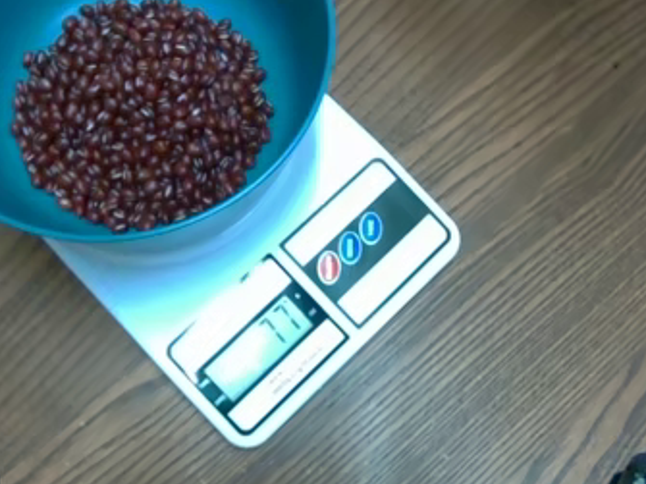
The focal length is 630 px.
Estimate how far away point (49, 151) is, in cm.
27.9
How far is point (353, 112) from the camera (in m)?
0.34
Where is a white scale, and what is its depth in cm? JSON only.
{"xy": [251, 305], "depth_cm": 29.7}
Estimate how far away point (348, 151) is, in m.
0.31
